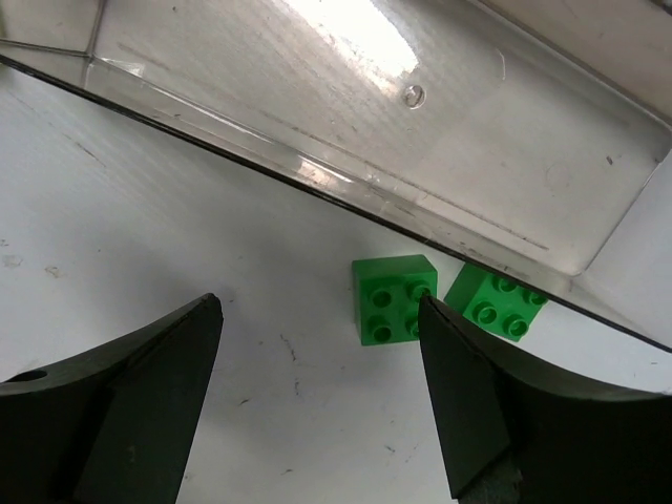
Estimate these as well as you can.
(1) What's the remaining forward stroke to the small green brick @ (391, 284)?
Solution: approx. 0.014 meters
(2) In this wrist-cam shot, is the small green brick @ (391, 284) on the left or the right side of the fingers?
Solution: right
